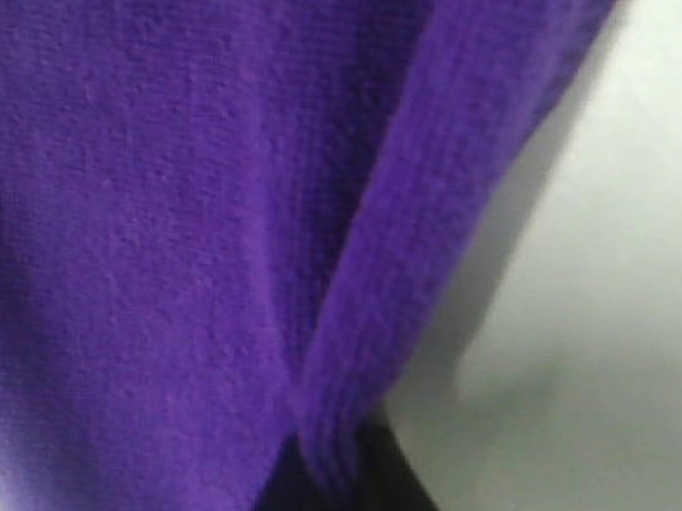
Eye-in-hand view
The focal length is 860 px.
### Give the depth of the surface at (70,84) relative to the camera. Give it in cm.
12.7

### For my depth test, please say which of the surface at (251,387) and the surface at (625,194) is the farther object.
surface at (251,387)

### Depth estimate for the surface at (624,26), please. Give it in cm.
9.4

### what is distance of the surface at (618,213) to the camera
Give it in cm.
10.0

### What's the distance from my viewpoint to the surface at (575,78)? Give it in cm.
9.8

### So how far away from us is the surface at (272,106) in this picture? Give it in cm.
11.3

